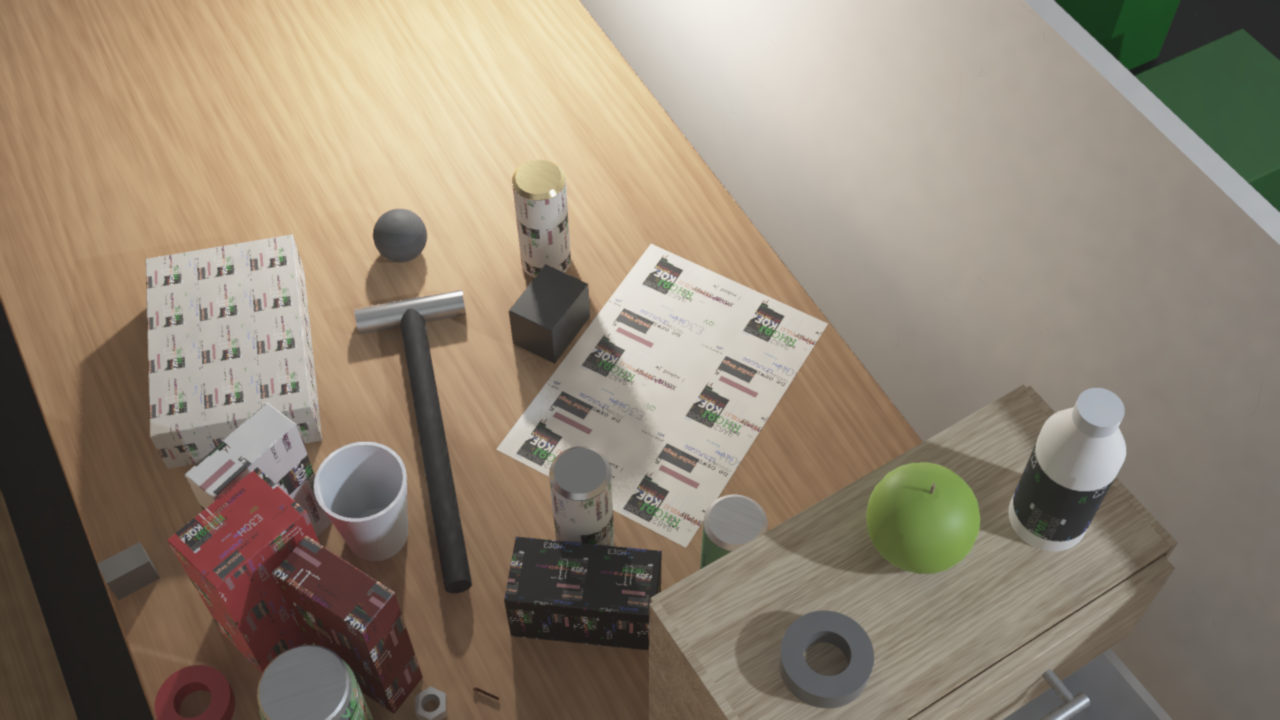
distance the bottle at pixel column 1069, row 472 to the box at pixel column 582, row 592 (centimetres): 45
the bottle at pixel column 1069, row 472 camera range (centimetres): 93
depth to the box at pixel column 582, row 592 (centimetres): 120
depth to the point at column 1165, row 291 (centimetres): 108
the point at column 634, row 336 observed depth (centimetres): 144
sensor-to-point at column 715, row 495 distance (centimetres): 134
